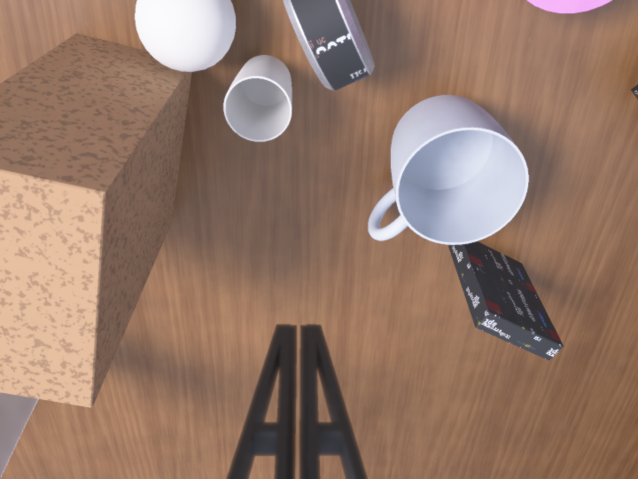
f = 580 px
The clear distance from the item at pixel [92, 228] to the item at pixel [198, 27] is 0.4 cm.
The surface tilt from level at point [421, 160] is 0 deg.
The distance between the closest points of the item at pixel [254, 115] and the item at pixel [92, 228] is 3.3 cm.
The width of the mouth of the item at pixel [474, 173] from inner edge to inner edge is 8.9 cm.
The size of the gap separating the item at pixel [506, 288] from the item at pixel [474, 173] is 4.2 cm.
